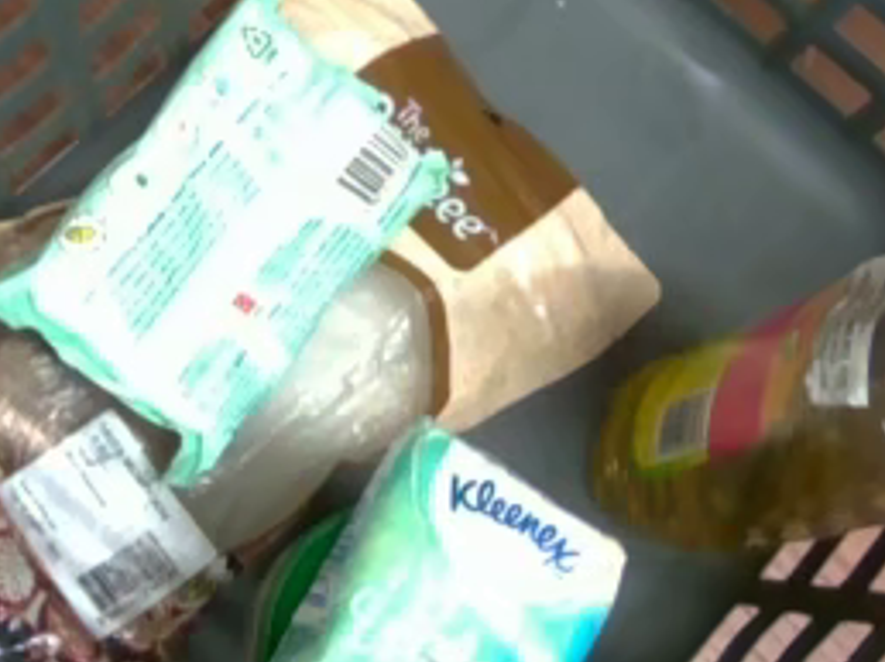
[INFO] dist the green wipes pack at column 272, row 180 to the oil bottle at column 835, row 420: 15.0 centimeters.
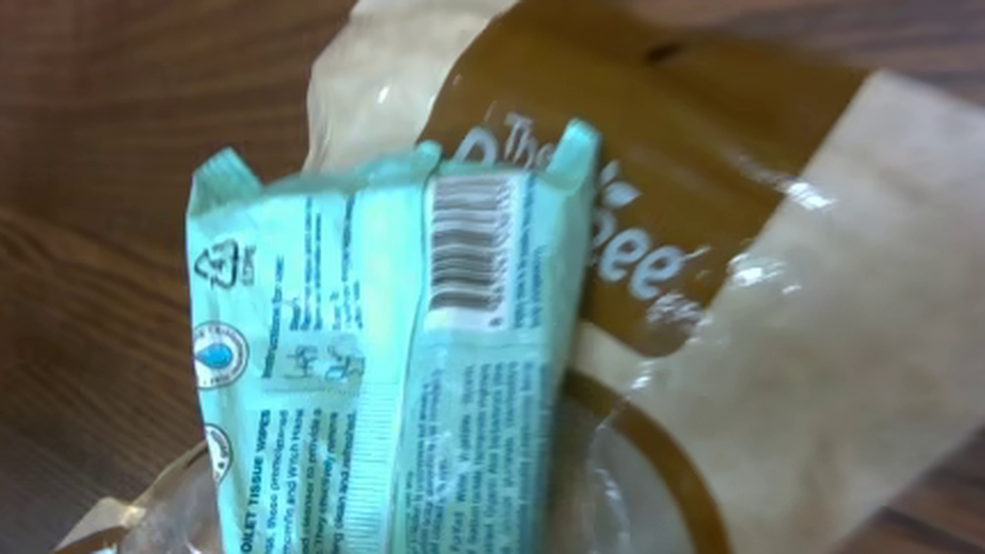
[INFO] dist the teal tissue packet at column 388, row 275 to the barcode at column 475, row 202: 2.0 centimeters.
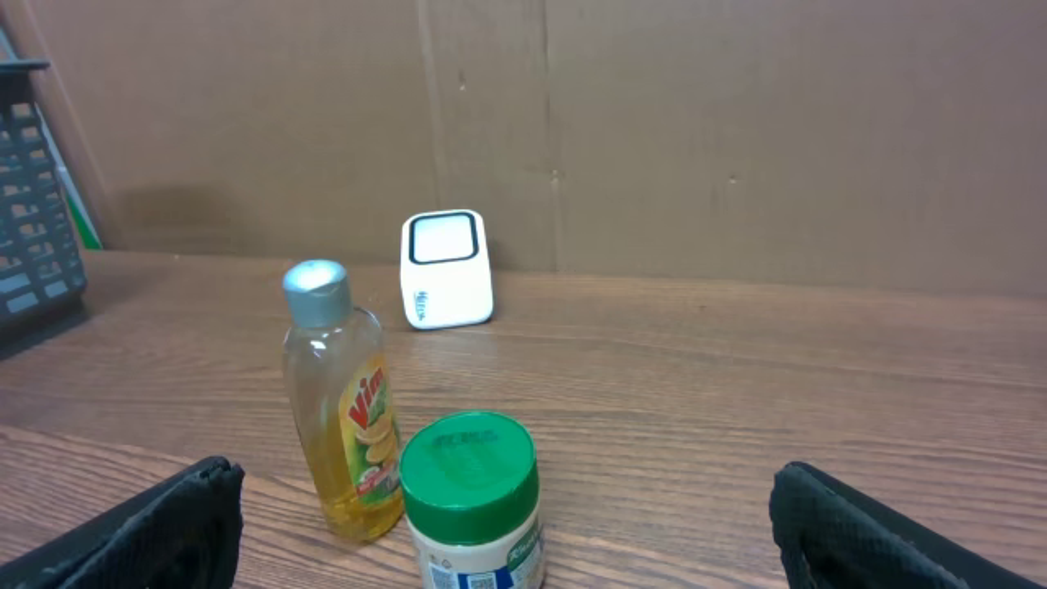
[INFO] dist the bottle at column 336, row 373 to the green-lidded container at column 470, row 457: 8.2 centimeters.
